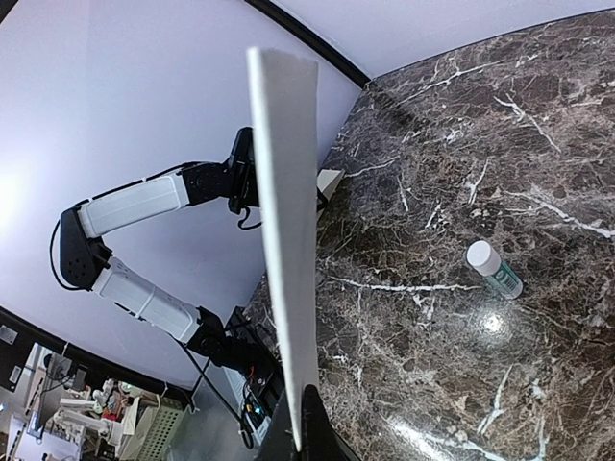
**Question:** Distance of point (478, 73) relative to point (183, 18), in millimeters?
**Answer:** 680 mm

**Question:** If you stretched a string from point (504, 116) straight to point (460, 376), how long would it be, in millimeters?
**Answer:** 350 mm

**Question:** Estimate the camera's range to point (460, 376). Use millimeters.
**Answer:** 285 mm

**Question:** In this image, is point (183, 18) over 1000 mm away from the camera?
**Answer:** No

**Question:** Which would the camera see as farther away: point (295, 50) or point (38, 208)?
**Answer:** Point (295, 50)

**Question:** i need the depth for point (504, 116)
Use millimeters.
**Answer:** 385 mm

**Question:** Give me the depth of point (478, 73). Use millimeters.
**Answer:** 468 mm

